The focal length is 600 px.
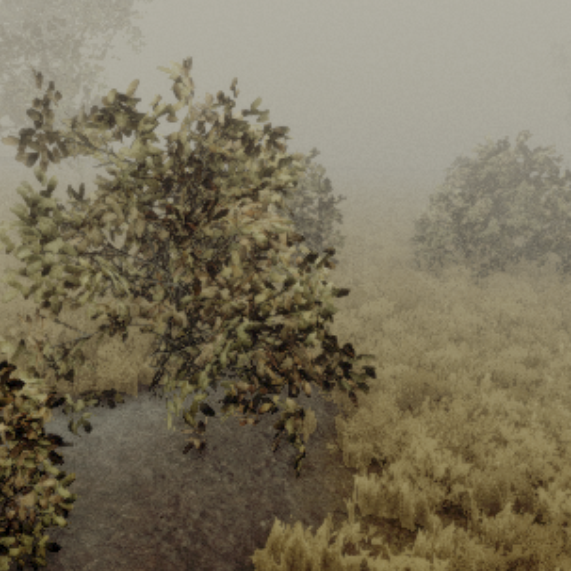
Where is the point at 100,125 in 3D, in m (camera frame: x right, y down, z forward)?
(-1.79, -1.55, 5.53)

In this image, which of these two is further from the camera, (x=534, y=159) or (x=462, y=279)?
(x=534, y=159)

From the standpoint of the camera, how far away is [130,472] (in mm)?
5858

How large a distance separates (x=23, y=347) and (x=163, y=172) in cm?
207

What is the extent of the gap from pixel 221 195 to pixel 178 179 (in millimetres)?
691

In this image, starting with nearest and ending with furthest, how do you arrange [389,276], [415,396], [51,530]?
[51,530], [415,396], [389,276]

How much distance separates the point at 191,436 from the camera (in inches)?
263

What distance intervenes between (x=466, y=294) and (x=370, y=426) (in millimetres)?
6765

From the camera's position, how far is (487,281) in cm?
1451

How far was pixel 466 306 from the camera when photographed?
11.8 m

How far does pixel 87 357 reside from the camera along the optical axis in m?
8.06

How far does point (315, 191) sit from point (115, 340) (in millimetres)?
5628

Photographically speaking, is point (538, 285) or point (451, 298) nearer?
point (451, 298)

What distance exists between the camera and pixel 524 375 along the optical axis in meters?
8.59

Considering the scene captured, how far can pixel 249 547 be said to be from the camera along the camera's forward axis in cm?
503

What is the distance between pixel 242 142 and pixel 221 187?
61cm

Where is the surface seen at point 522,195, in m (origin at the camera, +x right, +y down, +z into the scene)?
(5.91, -2.36, 15.94)

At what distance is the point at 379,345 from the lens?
8.54 metres

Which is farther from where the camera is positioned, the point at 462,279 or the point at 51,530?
the point at 462,279

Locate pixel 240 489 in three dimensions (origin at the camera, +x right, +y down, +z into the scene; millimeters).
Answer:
(-460, 1895, 5812)

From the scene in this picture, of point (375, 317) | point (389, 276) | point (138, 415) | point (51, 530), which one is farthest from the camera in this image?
point (389, 276)

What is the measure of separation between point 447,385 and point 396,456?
5.50 ft

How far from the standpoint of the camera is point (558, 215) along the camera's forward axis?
15.3 m
